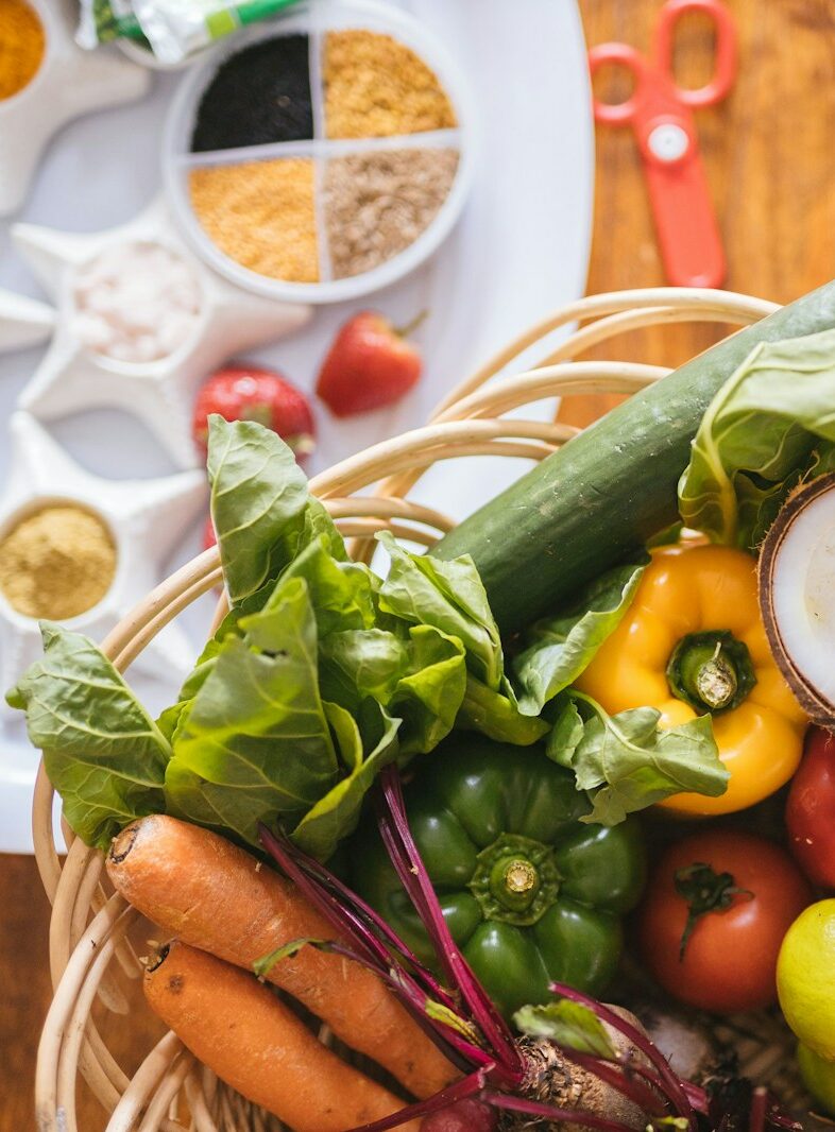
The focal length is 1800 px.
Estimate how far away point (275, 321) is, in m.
0.695
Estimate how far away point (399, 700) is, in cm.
54.2
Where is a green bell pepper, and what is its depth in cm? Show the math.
Pixel: (510, 871)
Edge pixels: (408, 785), (616, 959)
Span in the image = √((616 - 408)² + (959 - 785)²) = 271 px
True span ≈ 8.5 cm
Distance from the camera = focal length · true span / span in the image = 1800 · 8.5 / 271 = 56.5 cm
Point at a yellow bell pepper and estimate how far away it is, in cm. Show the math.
Pixel: (703, 670)
Edge pixels: (653, 552), (765, 796)
Span in the image = √((765 - 653)² + (796 - 552)²) = 268 px
True span ≈ 8.4 cm
Distance from the camera = focal length · true span / span in the image = 1800 · 8.4 / 268 = 56.4 cm
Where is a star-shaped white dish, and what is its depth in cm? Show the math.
Pixel: (142, 379)
Edge pixels: (58, 319), (292, 329)
Span in the image = √((292 - 58)² + (329 - 319)²) = 234 px
True span ≈ 9.0 cm
Distance from the camera = focal length · true span / span in the image = 1800 · 9.0 / 234 = 69.2 cm
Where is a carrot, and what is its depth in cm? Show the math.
Pixel: (265, 924)
Edge pixels: (124, 828), (450, 1080)
Span in the image = √((450 - 124)² + (1080 - 828)²) = 412 px
True span ≈ 12.5 cm
Distance from the camera = focal length · true span / span in the image = 1800 · 12.5 / 412 = 54.6 cm
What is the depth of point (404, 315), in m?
0.711
